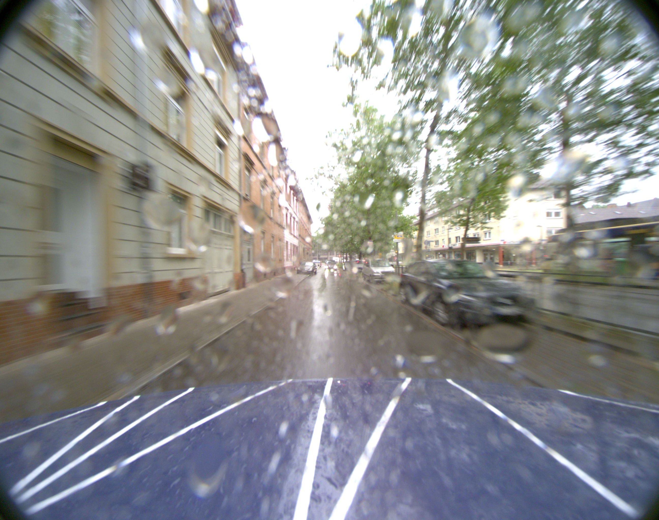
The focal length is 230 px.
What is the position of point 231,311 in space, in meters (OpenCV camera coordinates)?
(-3.17, 1.57, 7.39)

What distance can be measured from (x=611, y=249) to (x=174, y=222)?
2040 centimetres

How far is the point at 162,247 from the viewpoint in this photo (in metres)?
6.16

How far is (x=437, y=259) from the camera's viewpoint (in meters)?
54.9

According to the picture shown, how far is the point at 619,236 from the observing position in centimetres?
1196

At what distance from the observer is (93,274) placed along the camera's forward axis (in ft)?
15.1

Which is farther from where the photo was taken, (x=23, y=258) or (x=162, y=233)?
(x=162, y=233)

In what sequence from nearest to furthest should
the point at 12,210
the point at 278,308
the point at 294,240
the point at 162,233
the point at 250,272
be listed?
the point at 12,210, the point at 162,233, the point at 278,308, the point at 250,272, the point at 294,240

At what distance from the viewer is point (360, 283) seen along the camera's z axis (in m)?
15.9

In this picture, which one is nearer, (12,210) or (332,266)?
(12,210)

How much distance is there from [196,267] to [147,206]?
2.52 m

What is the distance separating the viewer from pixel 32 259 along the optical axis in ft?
11.4

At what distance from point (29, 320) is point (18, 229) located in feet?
4.28

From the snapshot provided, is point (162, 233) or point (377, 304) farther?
point (377, 304)

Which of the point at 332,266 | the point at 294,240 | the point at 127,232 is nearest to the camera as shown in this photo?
the point at 127,232

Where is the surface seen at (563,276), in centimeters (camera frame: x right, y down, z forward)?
(1172, 68, 1165)

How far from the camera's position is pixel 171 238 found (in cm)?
681

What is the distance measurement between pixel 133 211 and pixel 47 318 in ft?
8.58

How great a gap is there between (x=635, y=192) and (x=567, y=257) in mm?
3675

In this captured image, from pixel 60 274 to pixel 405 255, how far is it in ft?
256

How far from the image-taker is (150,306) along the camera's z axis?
18.4 feet

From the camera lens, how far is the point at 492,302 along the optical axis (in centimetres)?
429

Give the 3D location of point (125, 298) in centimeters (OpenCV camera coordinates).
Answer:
(-437, 76, 493)
